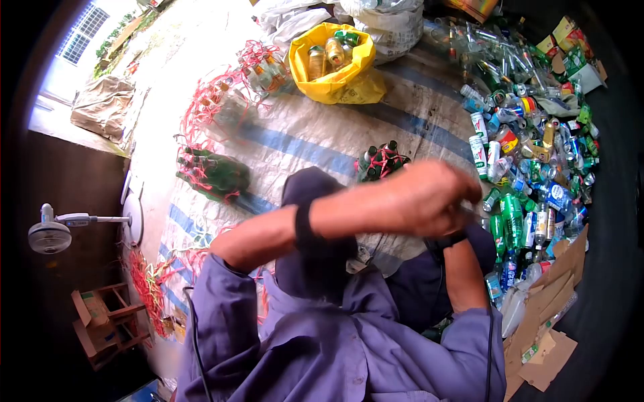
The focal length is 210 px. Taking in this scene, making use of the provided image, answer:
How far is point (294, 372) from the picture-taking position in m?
0.188

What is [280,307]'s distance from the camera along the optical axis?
16.56 inches

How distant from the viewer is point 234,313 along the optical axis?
192 mm

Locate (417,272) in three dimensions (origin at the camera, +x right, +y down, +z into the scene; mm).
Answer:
(194, 169, 445)

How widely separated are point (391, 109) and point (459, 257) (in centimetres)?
74.1

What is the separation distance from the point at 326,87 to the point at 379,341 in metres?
0.745

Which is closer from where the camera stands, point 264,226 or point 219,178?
point 264,226

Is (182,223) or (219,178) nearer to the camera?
(219,178)

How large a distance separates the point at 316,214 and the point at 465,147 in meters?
0.917

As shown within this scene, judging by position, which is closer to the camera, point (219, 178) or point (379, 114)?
point (219, 178)

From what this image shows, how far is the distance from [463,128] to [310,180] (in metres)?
0.859

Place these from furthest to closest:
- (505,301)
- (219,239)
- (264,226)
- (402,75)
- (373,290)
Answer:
(402,75), (505,301), (373,290), (219,239), (264,226)

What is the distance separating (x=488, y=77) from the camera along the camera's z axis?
76.0 centimetres

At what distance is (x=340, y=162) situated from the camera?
0.841m

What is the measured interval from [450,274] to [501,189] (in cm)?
69.2

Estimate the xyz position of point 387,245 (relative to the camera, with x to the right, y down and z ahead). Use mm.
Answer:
(210, 180, 816)

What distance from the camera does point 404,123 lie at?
840 mm

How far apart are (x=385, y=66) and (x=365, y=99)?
0.318m

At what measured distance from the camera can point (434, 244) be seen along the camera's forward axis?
38.4 centimetres

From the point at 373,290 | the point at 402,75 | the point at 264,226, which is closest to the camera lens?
the point at 264,226

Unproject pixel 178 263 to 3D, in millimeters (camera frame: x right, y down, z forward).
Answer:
(-927, 364, 913)

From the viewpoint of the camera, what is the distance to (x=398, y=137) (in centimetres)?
83.8

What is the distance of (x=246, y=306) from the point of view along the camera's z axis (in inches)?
8.65
